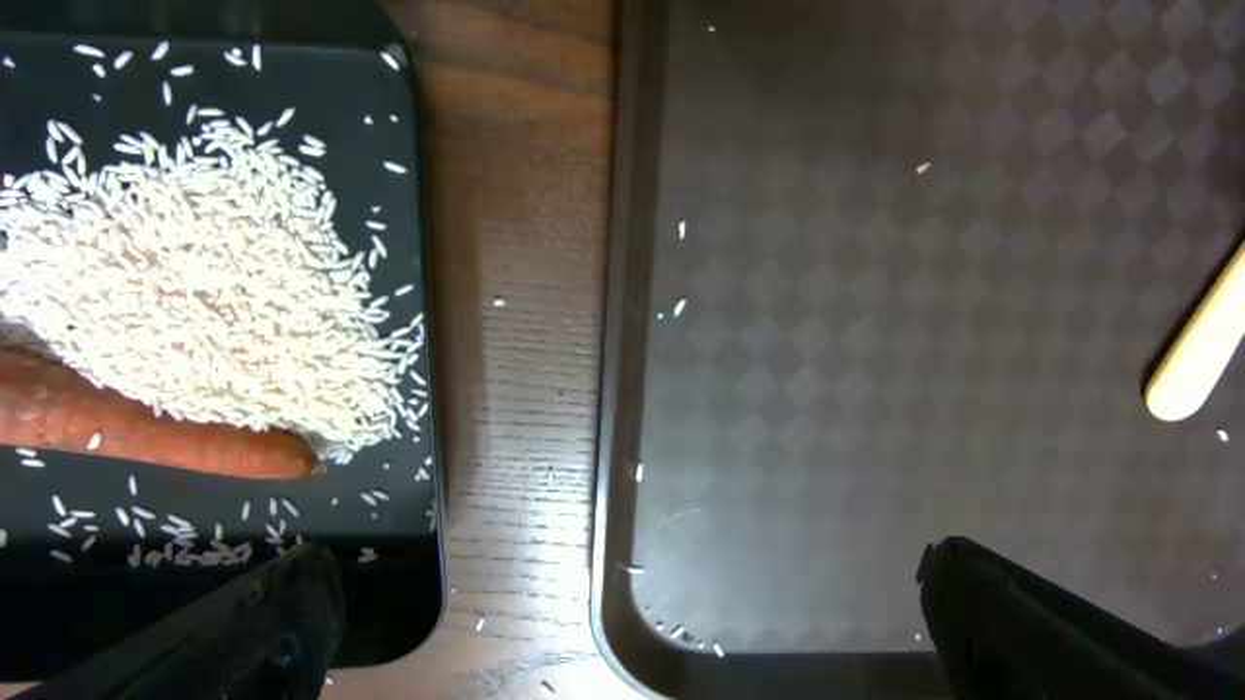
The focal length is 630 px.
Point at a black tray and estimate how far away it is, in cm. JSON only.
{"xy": [940, 172], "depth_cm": 20.2}
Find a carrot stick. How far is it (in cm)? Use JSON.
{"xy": [53, 407], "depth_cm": 17.7}
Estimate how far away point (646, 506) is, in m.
0.22
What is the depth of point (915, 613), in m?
0.25
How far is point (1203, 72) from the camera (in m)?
0.20
